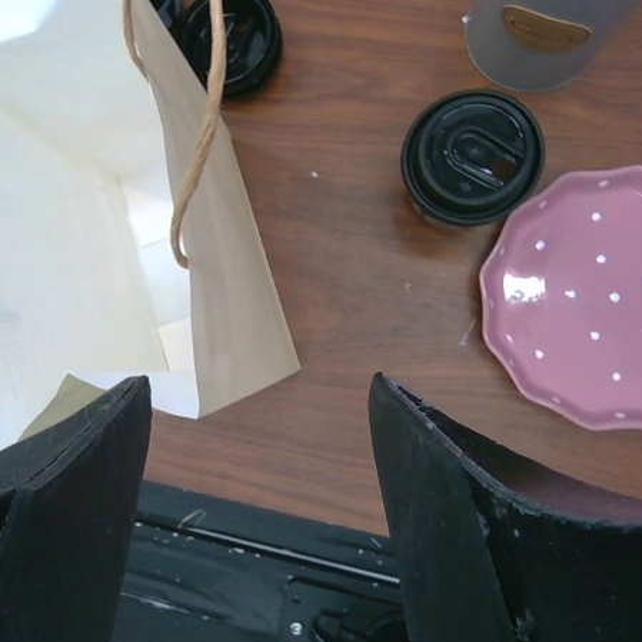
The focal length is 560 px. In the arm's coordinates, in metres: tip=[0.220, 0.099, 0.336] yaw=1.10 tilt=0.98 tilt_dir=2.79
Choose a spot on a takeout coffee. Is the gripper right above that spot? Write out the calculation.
Takeout coffee: pixel (472, 156)
Where the gripper would land: (328, 374)
Error right in the image ≈ 0.098 m
Error up in the image ≈ 0.140 m
Image right, in the arm's axes = (cos(yaw), sin(yaw)) = (cos(1.10), sin(1.10)) = (0.454, 0.891)
Image up, in the arm's axes = (-sin(yaw), cos(yaw)) = (-0.891, 0.454)
Move = error right × image right + error up × image up = 0.098 × (0.454, 0.891) + 0.140 × (-0.891, 0.454) = (-0.080, 0.151) m
Target = tip + move = (0.220, 0.099) + (-0.080, 0.151) = (0.140, 0.250) m
Length of the move = √((-0.080)² + 0.151²) = 0.171 m
Lined up (within 0.02 m)? 0.171 ≥ 0.02, so no
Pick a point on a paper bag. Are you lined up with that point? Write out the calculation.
Paper bag: pixel (66, 180)
Where the gripper would land: (328, 374)
Error right in the image ≈ -0.172 m
Error up in the image ≈ 0.133 m
Image right, in the arm's axes = (cos(yaw), sin(yaw)) = (cos(1.10), sin(1.10)) = (0.454, 0.891)
Image up, in the arm's axes = (-sin(yaw), cos(yaw)) = (-0.891, 0.454)
Move = error right × image right + error up × image up = -0.172 × (0.454, 0.891) + 0.133 × (-0.891, 0.454) = (-0.197, -0.093) m
Target = tip + move = (0.220, 0.099) + (-0.197, -0.093) = (0.023, 0.006) m
Length of the move = √((-0.197)² + (-0.093)²) = 0.218 m
Lined up (within 0.02 m)? 0.218 ≥ 0.02, so no
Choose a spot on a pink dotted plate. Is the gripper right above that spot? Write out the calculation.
Pink dotted plate: pixel (602, 295)
Where the gripper would land: (328, 374)
Error right in the image ≈ 0.211 m
Error up in the image ≈ 0.061 m
Image right, in the arm's axes = (cos(yaw), sin(yaw)) = (cos(1.10), sin(1.10)) = (0.454, 0.891)
Image up, in the arm's axes = (-sin(yaw), cos(yaw)) = (-0.891, 0.454)
Move = error right × image right + error up × image up = 0.211 × (0.454, 0.891) + 0.061 × (-0.891, 0.454) = (0.041, 0.216) m
Target = tip + move = (0.220, 0.099) + (0.041, 0.216) = (0.261, 0.315) m
Length of the move = √(0.041² + 0.216²) = 0.220 m
Lined up (within 0.02 m)? 0.220 ≥ 0.02, so no
